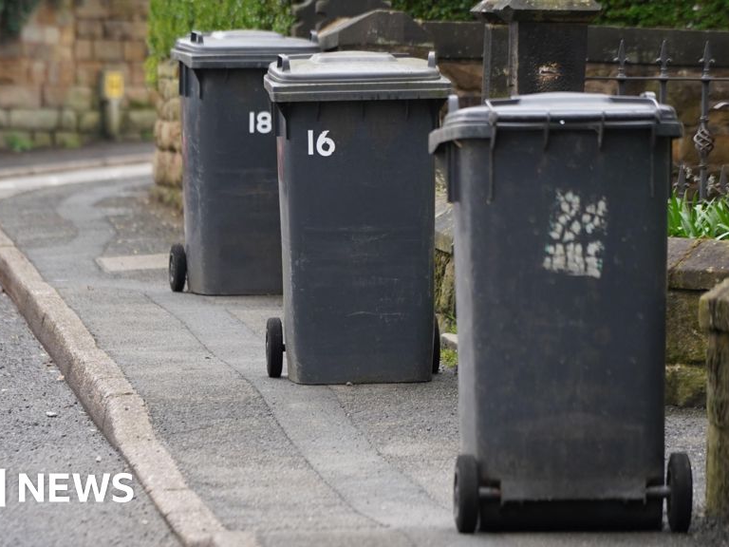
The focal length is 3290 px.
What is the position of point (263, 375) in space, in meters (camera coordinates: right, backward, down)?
(-0.46, -14.89, 0.46)

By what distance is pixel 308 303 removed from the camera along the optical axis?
14.3 meters

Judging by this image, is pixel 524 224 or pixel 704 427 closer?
pixel 524 224

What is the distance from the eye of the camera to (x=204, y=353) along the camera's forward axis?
1586 cm

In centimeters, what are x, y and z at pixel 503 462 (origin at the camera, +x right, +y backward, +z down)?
(41, -968, 56)

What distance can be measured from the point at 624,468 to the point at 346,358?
186 inches

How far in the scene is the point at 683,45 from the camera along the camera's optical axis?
67.2 feet

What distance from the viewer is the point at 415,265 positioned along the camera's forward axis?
46.8 ft

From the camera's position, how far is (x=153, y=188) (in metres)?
32.5

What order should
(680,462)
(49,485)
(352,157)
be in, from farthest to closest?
(352,157) → (49,485) → (680,462)

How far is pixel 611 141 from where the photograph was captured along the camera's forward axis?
9.80 meters

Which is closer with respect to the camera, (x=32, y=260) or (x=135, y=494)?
(x=135, y=494)

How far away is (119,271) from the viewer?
22174 millimetres

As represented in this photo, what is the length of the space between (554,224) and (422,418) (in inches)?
137

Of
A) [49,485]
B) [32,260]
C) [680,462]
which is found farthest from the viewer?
[32,260]

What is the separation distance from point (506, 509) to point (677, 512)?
50 centimetres

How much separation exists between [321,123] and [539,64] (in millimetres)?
2537

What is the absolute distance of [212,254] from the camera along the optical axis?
64.6 ft

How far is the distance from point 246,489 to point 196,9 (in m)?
17.9

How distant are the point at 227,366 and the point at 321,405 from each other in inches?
70.6

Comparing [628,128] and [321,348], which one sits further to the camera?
[321,348]

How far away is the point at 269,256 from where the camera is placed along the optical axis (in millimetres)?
19683

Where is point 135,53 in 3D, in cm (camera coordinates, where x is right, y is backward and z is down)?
(-356, -5103, -341)
